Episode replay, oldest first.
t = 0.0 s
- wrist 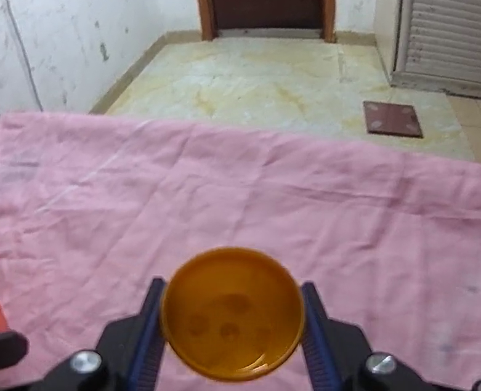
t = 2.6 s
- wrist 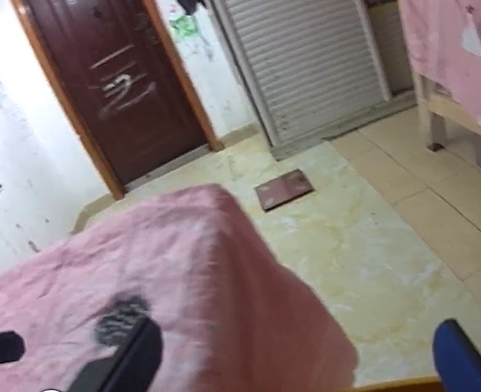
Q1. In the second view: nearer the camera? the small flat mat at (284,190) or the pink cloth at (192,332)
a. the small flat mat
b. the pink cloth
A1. b.

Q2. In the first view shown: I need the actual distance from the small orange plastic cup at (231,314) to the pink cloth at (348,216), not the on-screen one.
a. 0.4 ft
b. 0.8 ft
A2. a.

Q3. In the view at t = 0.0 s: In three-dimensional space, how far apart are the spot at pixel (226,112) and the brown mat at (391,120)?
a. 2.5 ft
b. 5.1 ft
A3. a.

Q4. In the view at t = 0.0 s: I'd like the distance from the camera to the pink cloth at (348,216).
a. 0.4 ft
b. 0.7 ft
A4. b.

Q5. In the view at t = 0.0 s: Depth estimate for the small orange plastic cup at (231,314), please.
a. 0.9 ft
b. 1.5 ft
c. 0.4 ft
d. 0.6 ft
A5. c.

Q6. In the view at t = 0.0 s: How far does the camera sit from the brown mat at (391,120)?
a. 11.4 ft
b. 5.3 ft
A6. b.

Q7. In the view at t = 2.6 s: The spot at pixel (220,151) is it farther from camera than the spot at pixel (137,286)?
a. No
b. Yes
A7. b.

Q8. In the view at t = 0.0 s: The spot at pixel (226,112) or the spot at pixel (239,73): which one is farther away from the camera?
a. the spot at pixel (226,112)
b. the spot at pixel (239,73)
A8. b.

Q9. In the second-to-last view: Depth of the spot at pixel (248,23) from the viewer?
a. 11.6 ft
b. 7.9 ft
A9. b.

